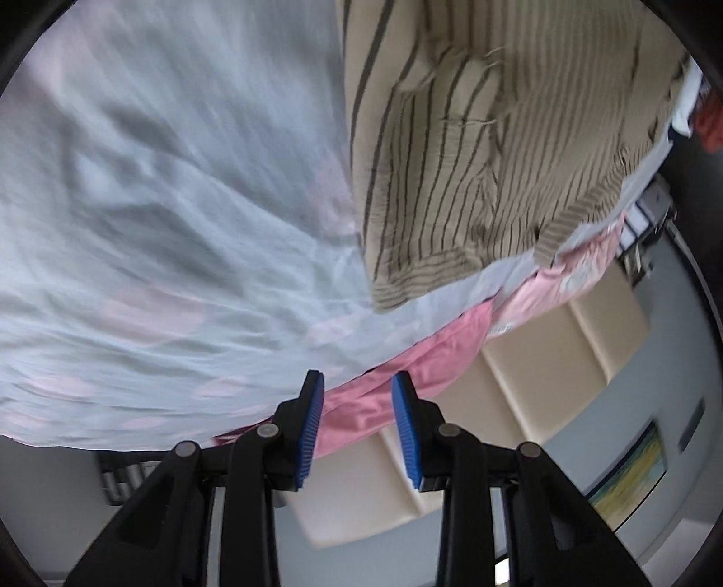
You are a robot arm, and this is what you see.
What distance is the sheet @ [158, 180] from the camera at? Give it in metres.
The camera is 0.09 m from the sheet @ [158, 180].
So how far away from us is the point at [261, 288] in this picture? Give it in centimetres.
I'd estimate 20 cm.
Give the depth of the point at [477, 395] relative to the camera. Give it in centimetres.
It's roughly 82 cm from the lens.
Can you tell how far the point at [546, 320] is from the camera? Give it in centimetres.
It's about 92 cm away.
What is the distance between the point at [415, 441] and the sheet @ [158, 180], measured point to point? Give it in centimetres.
Around 14 cm.
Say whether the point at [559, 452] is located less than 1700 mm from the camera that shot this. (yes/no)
yes
